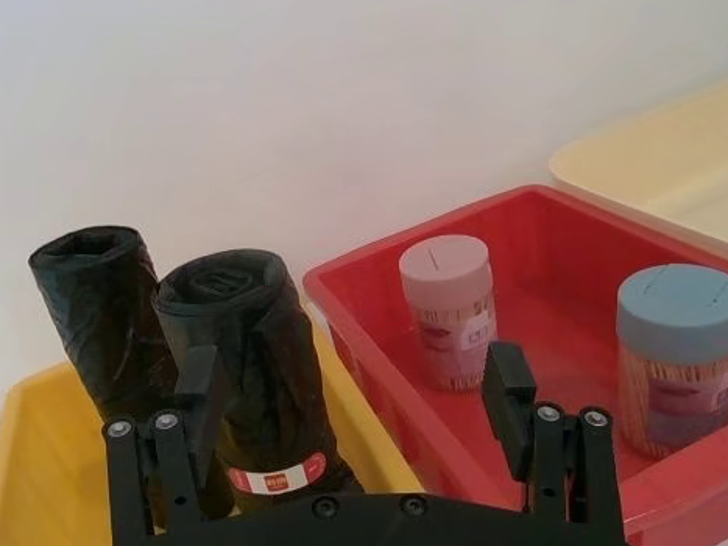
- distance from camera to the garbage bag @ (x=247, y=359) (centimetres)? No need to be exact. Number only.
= 19
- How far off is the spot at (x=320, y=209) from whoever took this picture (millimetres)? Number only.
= 486
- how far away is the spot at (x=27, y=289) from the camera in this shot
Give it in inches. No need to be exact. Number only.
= 16
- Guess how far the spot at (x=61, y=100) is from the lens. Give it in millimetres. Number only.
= 378
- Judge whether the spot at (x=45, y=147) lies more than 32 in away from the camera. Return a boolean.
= false
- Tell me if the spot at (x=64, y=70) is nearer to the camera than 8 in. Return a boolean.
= false
